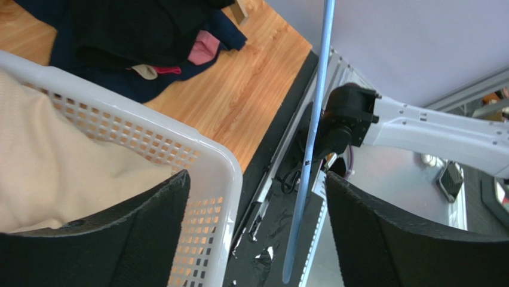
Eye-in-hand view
* **the white perforated plastic basket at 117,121 from gripper fingertips:** 18 cm.
* **fingertips to the beige cloth at 69,174 along approach axis:** 3 cm.
* **lateral move to align with the beige cloth at 69,174:** Left 15 cm.
